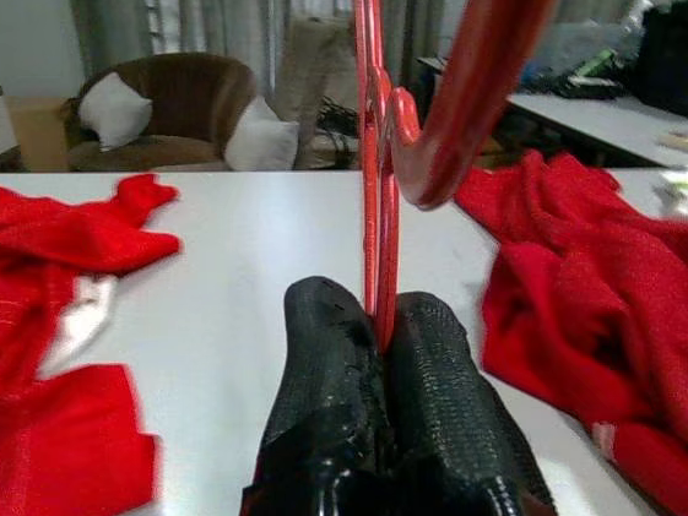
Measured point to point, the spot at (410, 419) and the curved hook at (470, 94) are 40 millimeters apart.
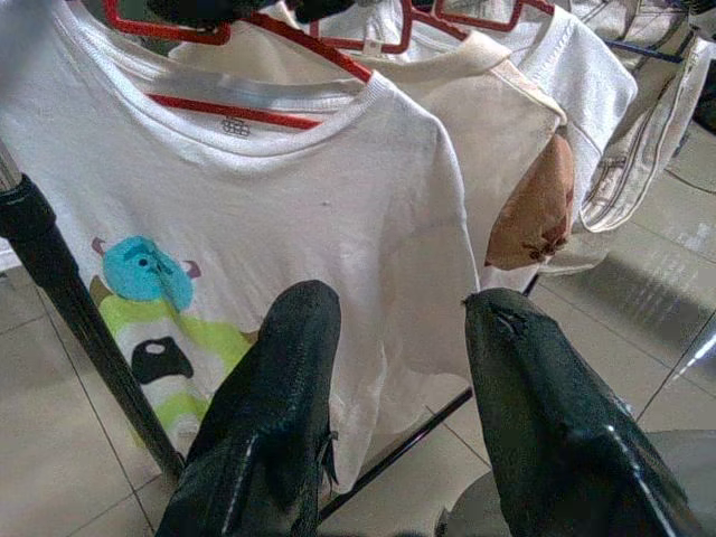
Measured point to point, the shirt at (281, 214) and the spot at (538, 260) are 228 millimeters apart.
